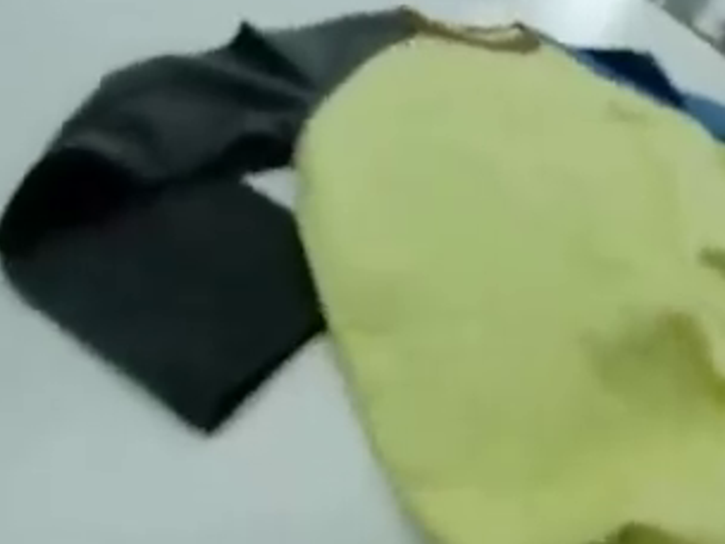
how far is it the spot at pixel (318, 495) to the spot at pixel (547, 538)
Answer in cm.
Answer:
Roughly 6.4 cm.
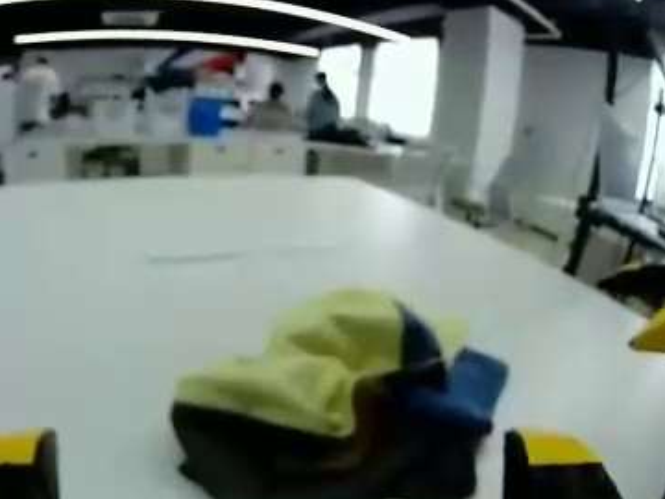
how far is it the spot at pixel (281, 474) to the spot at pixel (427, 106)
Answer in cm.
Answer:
Roughly 553.9 cm.
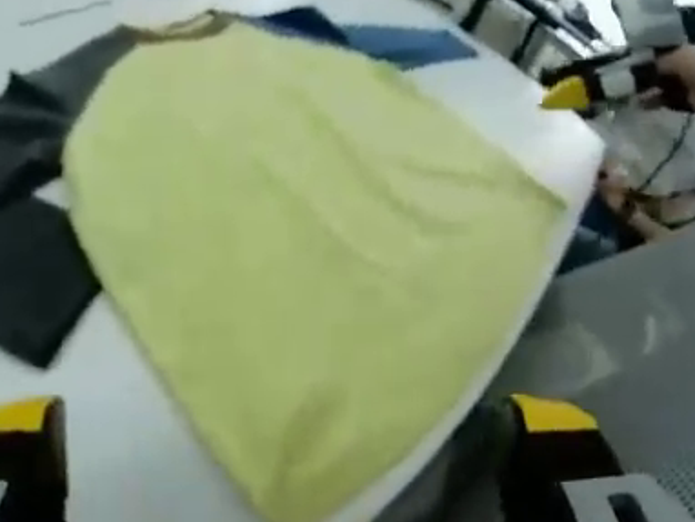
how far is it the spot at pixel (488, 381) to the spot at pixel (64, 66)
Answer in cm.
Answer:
Roughly 40.1 cm.
